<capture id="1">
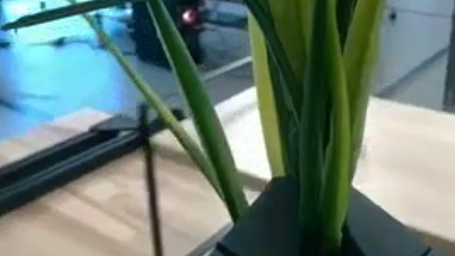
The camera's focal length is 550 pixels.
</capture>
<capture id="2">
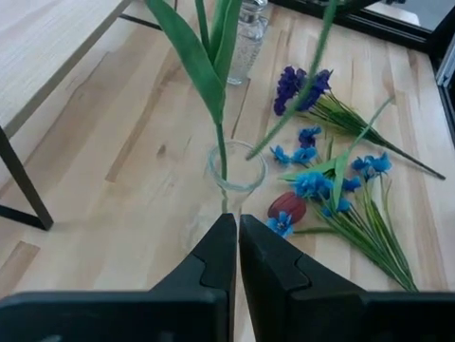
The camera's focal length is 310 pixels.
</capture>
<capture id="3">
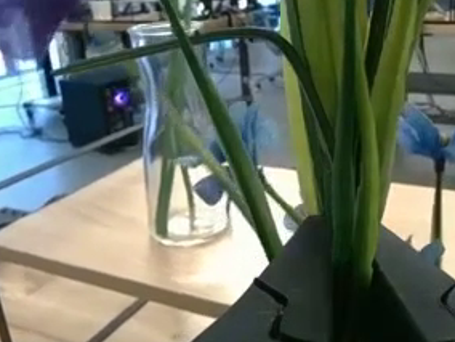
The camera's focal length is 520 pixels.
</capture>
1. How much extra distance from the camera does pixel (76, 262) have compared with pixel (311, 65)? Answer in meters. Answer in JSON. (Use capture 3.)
{"answer_m": 0.257}
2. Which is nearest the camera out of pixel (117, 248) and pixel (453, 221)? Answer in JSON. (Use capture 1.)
{"answer": "pixel (453, 221)"}
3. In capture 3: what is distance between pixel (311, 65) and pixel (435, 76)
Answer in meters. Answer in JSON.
{"answer_m": 3.131}
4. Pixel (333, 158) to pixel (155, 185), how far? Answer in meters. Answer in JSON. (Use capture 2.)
{"answer_m": 0.232}
